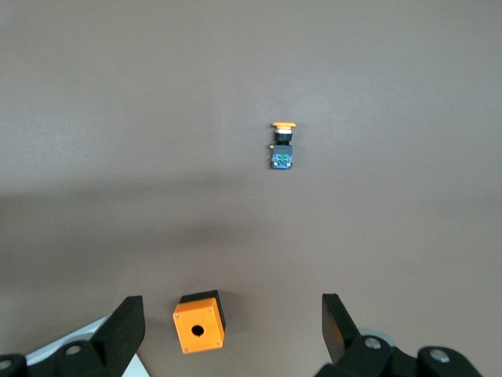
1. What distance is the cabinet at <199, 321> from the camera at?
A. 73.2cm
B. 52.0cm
B
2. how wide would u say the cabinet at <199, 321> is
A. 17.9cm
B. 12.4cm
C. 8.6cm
C
